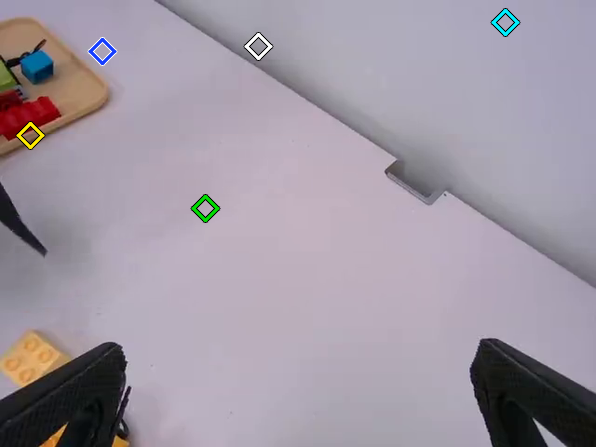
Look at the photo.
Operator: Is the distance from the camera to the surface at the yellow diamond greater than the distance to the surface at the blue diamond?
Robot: No
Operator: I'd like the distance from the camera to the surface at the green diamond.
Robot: 384 millimeters
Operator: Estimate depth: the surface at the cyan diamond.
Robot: 292 millimeters
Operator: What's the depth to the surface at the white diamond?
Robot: 534 millimeters
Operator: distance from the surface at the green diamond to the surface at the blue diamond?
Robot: 343 millimeters
